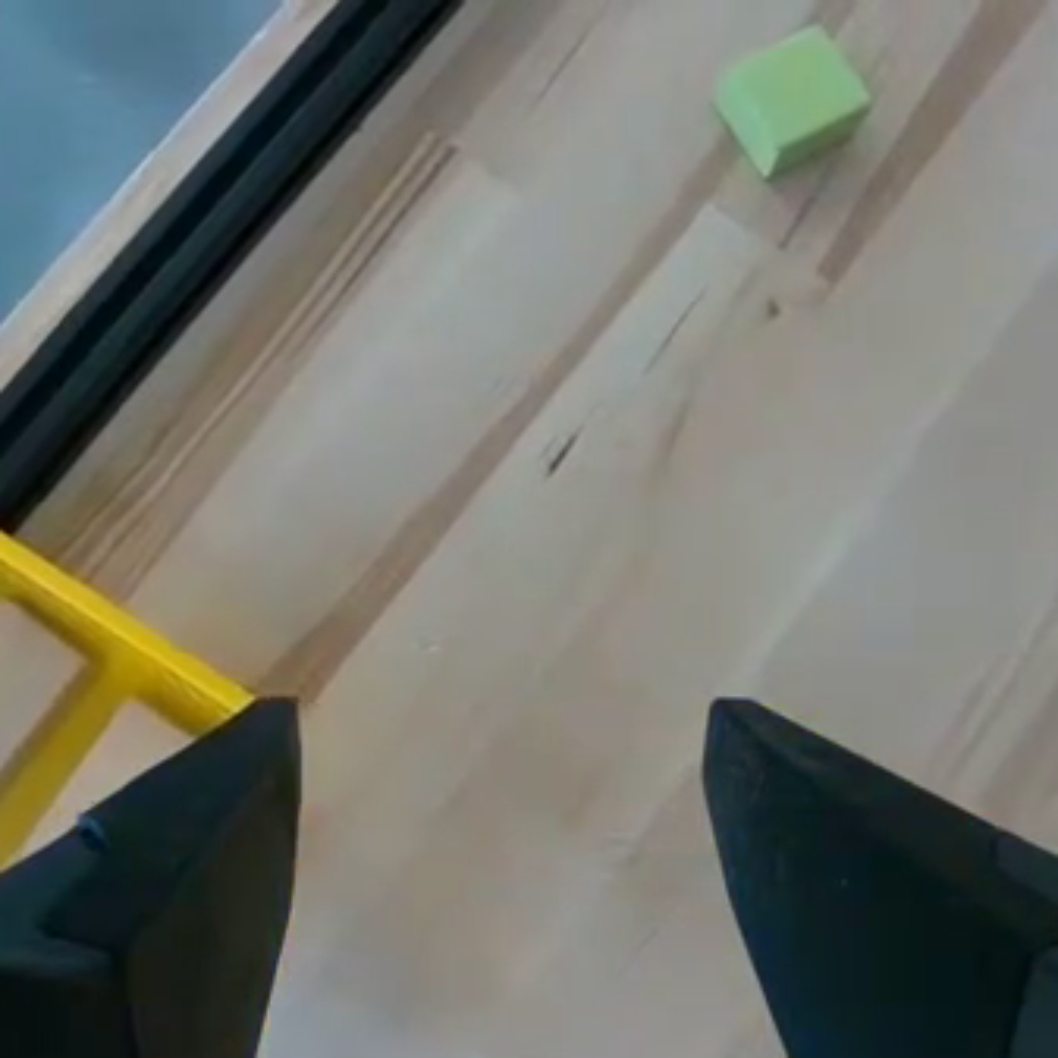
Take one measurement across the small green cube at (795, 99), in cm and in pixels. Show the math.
Physical size: about 3.4 cm
Edges: (737, 130), (851, 70)
Size in the image = sqrt((851 - 737)^2 + (130 - 70)^2) = 129 px
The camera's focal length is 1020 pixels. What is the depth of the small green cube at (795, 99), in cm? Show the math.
Depth = focal length * physical size / size in the image = 1020 * 3.4 / 129 = 26.9 cm
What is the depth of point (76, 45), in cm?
122.8
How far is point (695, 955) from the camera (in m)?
0.258
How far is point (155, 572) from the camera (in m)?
0.281
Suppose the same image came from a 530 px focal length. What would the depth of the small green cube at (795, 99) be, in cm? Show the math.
Depth = focal length * physical size / size in the image = 530 * 3.4 / 129 = 14.0 cm
